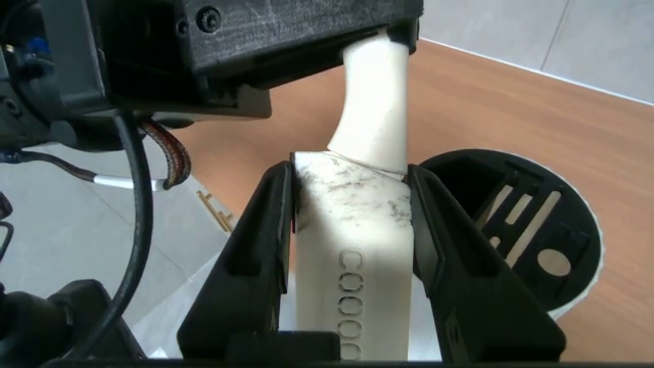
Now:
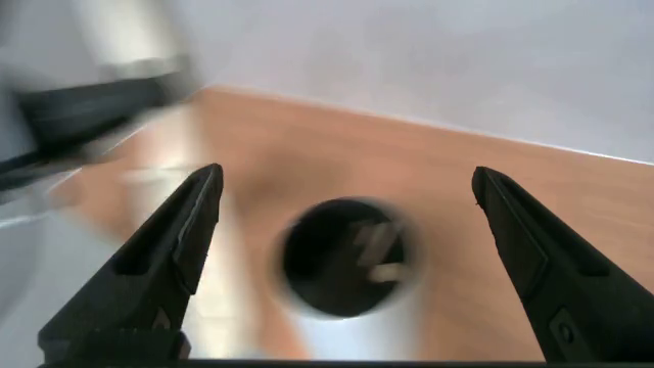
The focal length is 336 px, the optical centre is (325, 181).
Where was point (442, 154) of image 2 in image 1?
[565, 115]
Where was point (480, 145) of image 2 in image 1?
[620, 110]
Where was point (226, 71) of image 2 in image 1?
out of view
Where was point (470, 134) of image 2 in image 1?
[607, 94]
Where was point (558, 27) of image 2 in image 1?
out of view
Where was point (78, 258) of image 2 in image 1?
hidden
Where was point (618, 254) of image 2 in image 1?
out of view
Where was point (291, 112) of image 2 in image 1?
hidden
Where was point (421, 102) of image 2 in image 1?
[551, 45]
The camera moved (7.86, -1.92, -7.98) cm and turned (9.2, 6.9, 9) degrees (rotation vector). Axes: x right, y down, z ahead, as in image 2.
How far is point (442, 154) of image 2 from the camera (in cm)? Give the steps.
In image 1: (565, 115)
Lens distortion: small
With the camera's turn undone = (565, 115) rotated by (-9.2, -6.9, -9) degrees = (496, 142)
Disparity in x = 496 - 442 = 54 px
Pixels from centre = 496 - 325 = 171 px
Depth = (focal length * move right - pixels from centre * move ahead) / disparity = (336 * 7.86 - 171 * (-7.98)) / 54 = (2640.96 - (-1364.58)) / 54 = 4005.54 / 54 = 74.2 cm
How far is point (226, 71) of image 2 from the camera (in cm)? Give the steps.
In image 1: out of view, so can't triangulate
Estimated depth ≈ 107.2 cm
